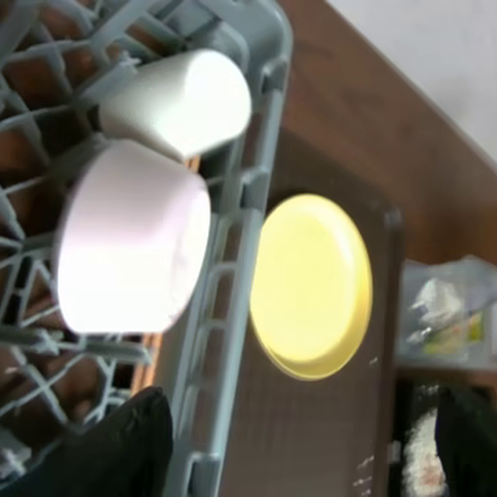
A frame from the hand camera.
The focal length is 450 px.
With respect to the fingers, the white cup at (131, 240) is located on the left.
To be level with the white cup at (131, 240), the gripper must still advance 132 mm.
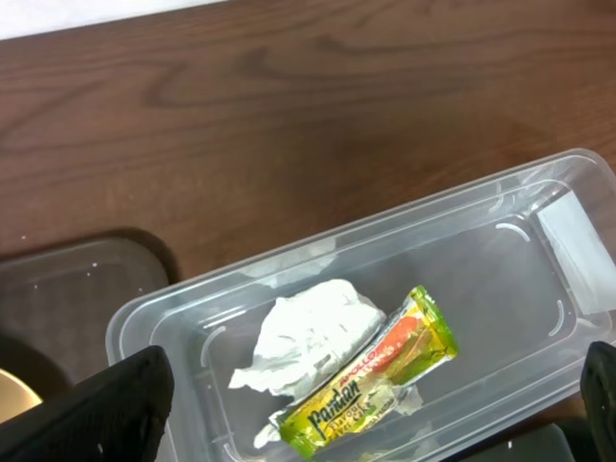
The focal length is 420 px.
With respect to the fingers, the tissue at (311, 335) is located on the left.
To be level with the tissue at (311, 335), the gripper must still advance 163 mm.
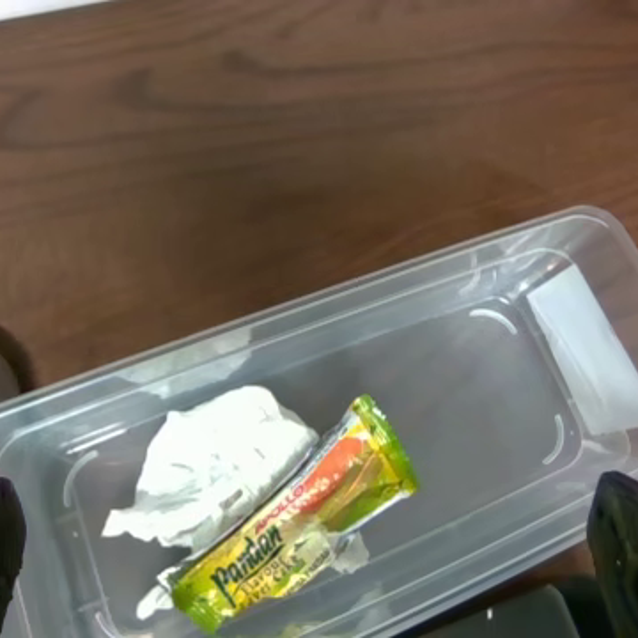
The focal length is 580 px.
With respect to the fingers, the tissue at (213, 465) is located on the left.
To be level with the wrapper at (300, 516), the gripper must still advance 143 mm.
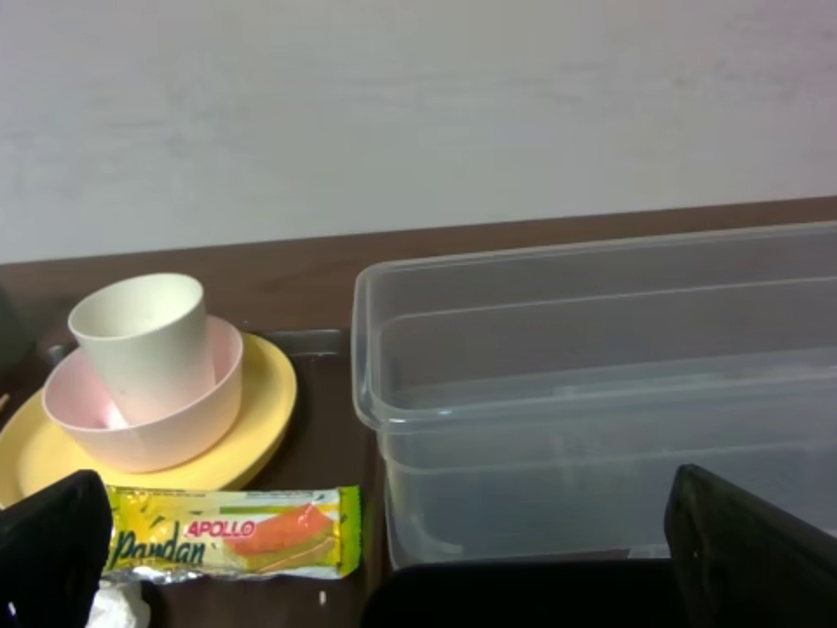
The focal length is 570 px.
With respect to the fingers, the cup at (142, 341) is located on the left.
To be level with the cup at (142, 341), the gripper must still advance 190 mm.
